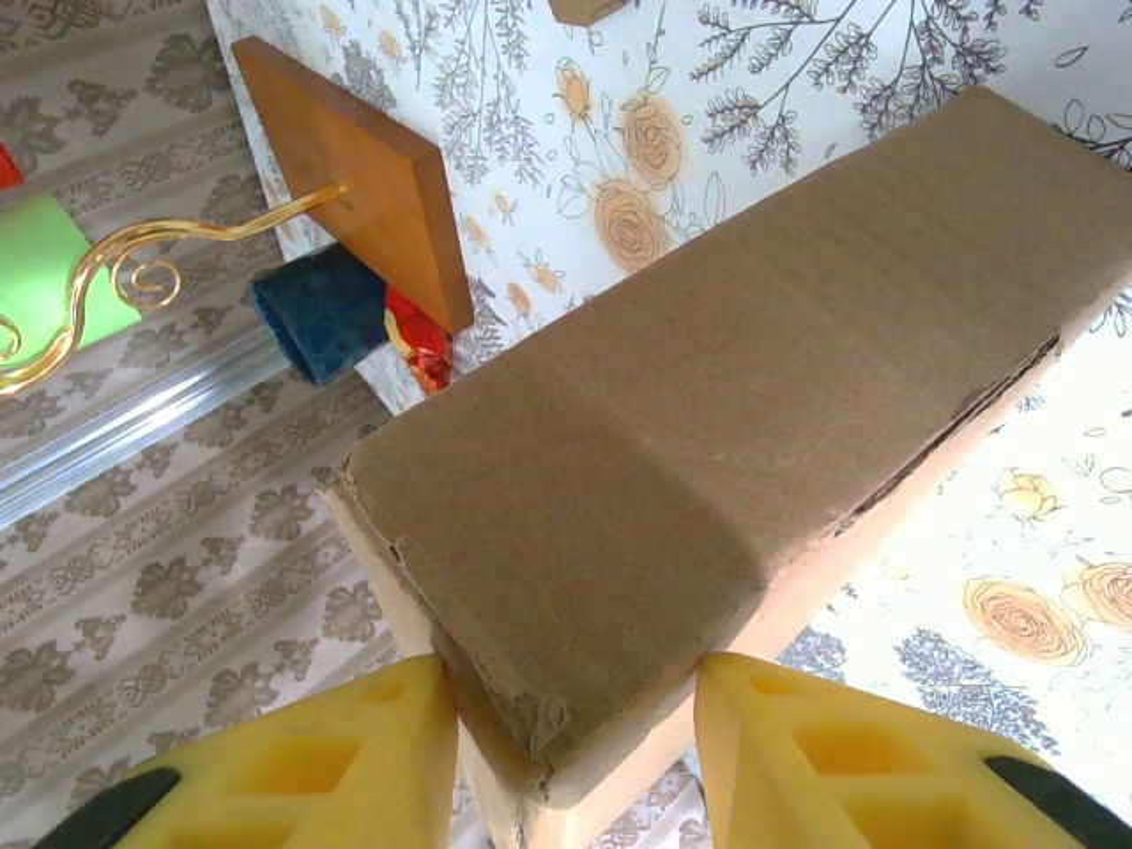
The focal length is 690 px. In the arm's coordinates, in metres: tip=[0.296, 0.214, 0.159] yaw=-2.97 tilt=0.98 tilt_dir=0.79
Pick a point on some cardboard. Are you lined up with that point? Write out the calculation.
Cardboard: at (658, 481)
Where the gripper would land if it went straight down: (580, 687)
Error right in the image ~ -0.011 m (measured in the arm's xy plane; from this camera angle, the point appears right of the landing spot)
Error up in the image ~ 0.011 m
Image right, in the arm's axes = (cos(yaw), sin(yaw)) = (cos(-2.97), sin(-2.97)) = (-0.985, -0.171)
Image up, in the arm's axes = (-sin(yaw), cos(yaw)) = (0.171, -0.985)
Move = error right * image right + error up * image up = -0.011 * (-0.985, -0.171) + 0.011 * (0.171, -0.985) = (0.013, -0.009) m
Goal = tip + move = (0.296, 0.214) + (0.013, -0.009) = (0.309, 0.205) m
Distance to move = sqrt(0.013**2 + (-0.009)**2) = 0.016 m
Lined up (within 0.02 m)? 0.016 < 0.02, so yes
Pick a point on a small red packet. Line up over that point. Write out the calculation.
Small red packet: at (418, 336)
Where the gripper would land if it went straight down: (580, 687)
Error right in the image ~ -0.287 m
Error up in the image ~ -0.239 m (measured in the arm's xy plane; from this camera angle, the point appears above the landing spot)
Image right, in the arm's axes = (cos(yaw), sin(yaw)) = (cos(-2.97), sin(-2.97)) = (-0.985, -0.171)
Image up, in the arm's axes = (-sin(yaw), cos(yaw)) = (0.171, -0.985)
Move = error right * image right + error up * image up = -0.287 * (-0.985, -0.171) + (-0.239) * (0.171, -0.985) = (0.242, 0.284) m
Goal = tip + move = (0.296, 0.214) + (0.242, 0.284) = (0.538, 0.498) m
Distance to move = sqrt(0.242**2 + 0.284**2) = 0.373 m
Lined up before moving (within 0.02 m)? 0.373 >= 0.02, so no
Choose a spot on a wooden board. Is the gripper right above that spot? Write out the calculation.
Wooden board: at (328, 137)
Where the gripper would land if it went straight down: (580, 687)
Error right in the image ~ -0.360 m
Error up in the image ~ -0.131 m (measured in the arm's xy plane; from this camera angle, the point appears above the landing spot)
Image right, in the arm's axes = (cos(yaw), sin(yaw)) = (cos(-2.97), sin(-2.97)) = (-0.985, -0.171)
Image up, in the arm's axes = (-sin(yaw), cos(yaw)) = (0.171, -0.985)
Move = error right * image right + error up * image up = -0.360 * (-0.985, -0.171) + (-0.131) * (0.171, -0.985) = (0.332, 0.191) m
Goal = tip + move = (0.296, 0.214) + (0.332, 0.191) = (0.628, 0.405) m
Distance to move = sqrt(0.332**2 + 0.191**2) = 0.383 m
Lined up (within 0.02 m)? 0.383 >= 0.02, so no
